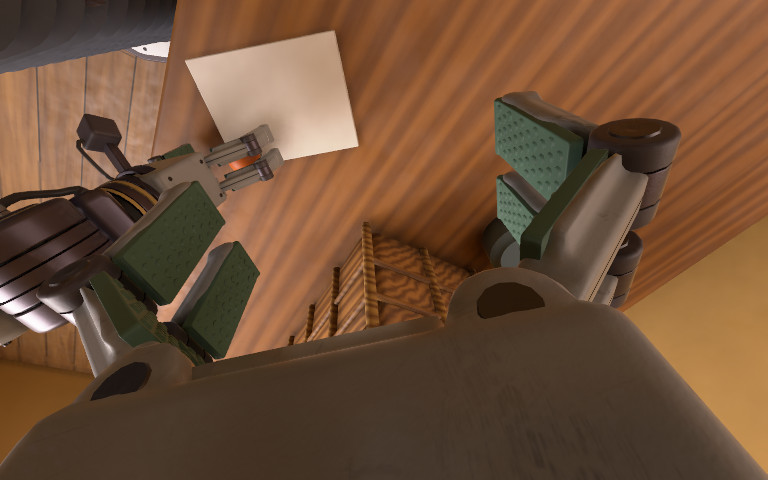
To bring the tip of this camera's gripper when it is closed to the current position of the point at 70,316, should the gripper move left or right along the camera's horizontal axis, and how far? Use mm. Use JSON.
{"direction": "left", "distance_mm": 68}

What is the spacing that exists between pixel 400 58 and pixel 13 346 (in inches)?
106.07

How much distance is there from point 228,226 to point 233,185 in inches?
7.55

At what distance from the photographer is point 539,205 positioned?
102 mm

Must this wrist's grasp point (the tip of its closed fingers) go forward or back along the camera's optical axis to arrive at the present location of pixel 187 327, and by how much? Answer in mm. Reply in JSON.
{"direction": "back", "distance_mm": 28}

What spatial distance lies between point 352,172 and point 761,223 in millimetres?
1532

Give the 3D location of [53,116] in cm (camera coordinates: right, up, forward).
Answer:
(-115.9, 43.3, 108.4)

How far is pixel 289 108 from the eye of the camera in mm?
403

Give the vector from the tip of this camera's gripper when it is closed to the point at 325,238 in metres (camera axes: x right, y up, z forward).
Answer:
(-0.092, -0.014, 0.411)

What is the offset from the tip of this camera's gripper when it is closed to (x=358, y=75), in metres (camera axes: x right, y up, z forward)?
(-0.022, 0.191, 0.263)

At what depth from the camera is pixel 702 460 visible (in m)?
0.023

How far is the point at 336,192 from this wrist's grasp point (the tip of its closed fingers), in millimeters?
369

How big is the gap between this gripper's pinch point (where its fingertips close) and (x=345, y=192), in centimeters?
36.9

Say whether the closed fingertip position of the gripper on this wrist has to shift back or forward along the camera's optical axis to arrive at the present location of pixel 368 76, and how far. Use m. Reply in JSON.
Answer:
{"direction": "forward", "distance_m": 0.264}

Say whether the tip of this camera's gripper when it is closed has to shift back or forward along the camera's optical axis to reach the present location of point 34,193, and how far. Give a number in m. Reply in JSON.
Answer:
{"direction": "forward", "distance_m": 0.100}

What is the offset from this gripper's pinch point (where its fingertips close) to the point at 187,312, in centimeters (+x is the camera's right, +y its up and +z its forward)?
(-5.7, -4.2, -2.1)

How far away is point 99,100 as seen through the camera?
106.6 cm

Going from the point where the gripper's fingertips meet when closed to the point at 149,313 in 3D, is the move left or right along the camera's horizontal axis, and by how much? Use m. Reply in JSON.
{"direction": "left", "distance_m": 0.047}

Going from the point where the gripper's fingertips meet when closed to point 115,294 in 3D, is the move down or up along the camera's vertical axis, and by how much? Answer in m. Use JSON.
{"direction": "down", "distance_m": 0.029}

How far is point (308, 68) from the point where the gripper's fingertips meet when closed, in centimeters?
32.6
